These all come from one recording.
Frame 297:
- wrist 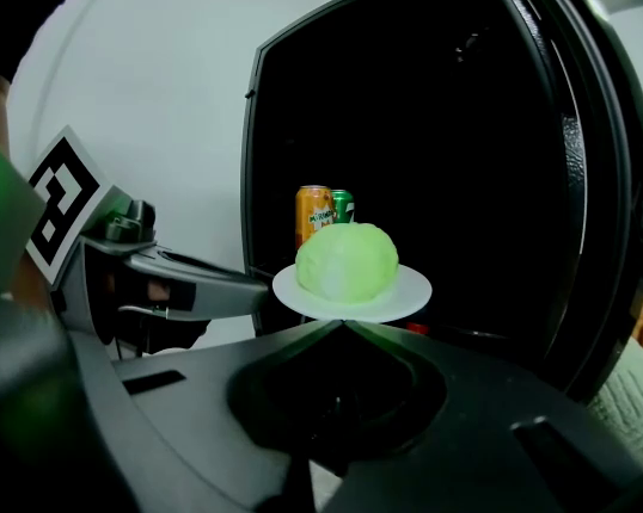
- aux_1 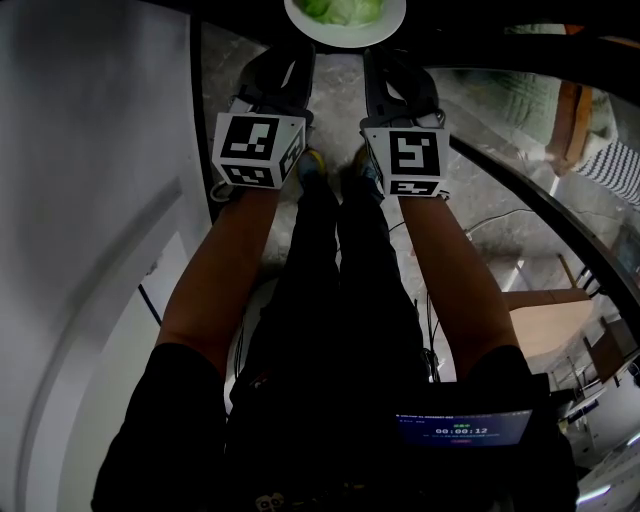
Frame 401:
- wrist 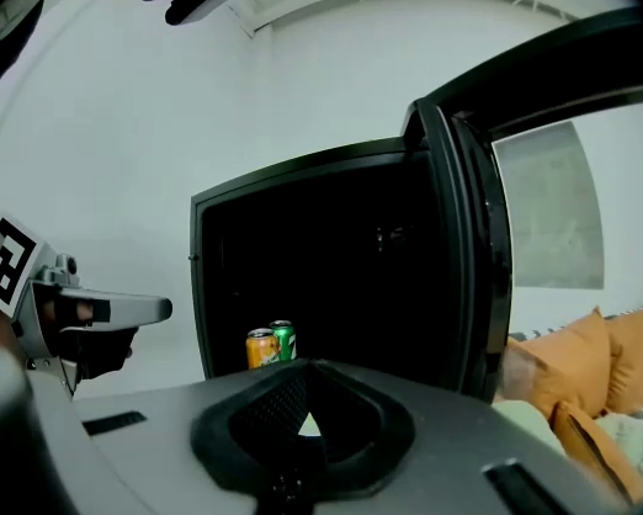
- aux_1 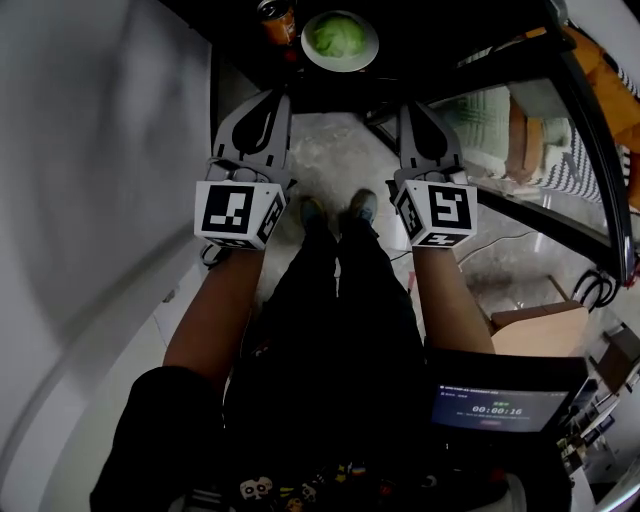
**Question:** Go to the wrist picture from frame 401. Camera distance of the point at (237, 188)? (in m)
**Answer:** approximately 0.263 m

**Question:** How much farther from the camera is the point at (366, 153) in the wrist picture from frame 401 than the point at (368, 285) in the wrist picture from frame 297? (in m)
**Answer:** 0.058 m

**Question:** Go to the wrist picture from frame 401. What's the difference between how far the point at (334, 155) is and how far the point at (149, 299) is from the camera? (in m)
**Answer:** approximately 0.097 m

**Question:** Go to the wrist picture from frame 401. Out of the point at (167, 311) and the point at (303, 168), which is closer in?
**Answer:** the point at (167, 311)

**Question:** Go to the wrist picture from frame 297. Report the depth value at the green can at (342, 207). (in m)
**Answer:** approximately 0.306 m

